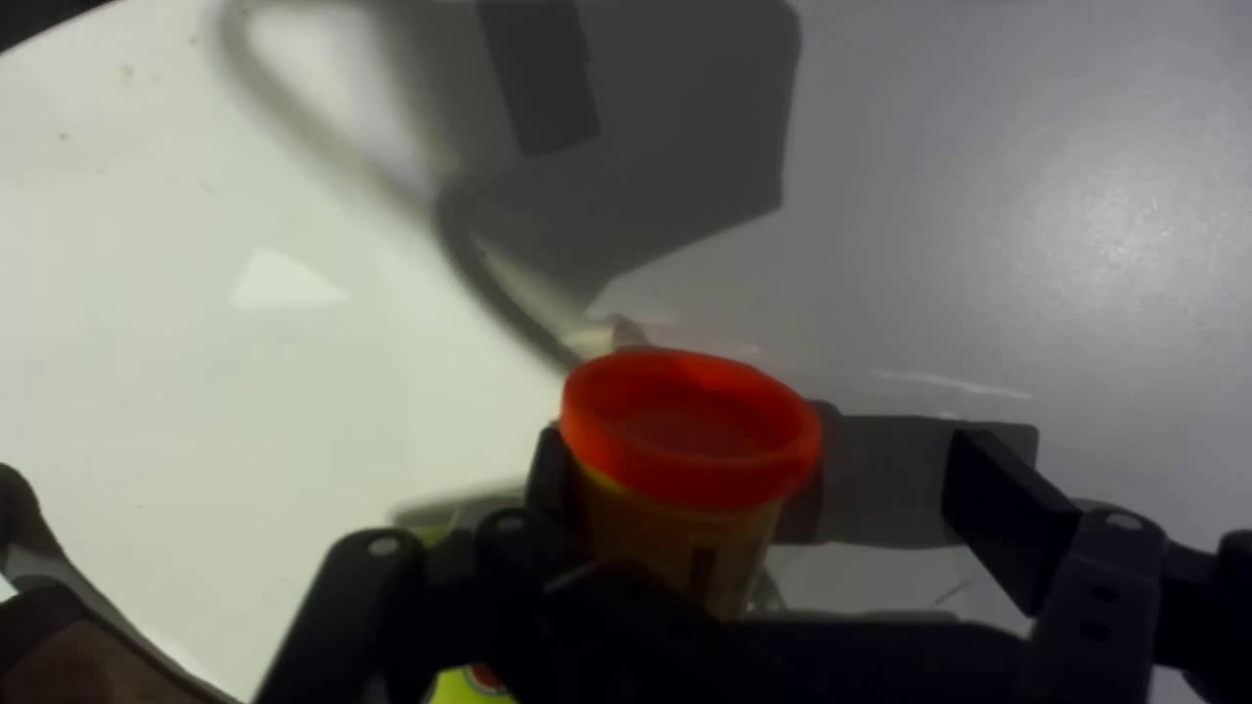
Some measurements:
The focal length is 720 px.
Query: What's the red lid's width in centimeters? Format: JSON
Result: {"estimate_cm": 5.0}
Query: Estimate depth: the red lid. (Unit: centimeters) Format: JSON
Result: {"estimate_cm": 14.9}
